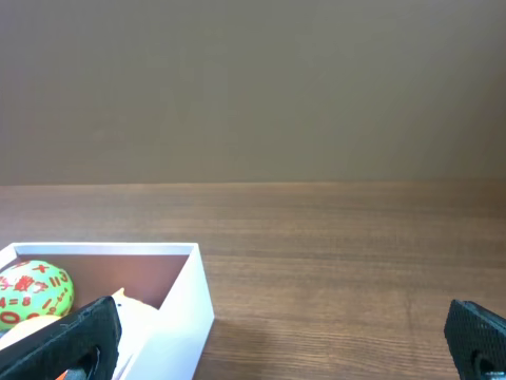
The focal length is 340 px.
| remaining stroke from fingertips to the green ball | 5.9 inches. |
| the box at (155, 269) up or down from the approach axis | Down. |
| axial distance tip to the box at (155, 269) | 7.5 inches. |
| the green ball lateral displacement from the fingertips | Left: 8.7 inches. |
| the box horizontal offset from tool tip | Left: 5.2 inches. |
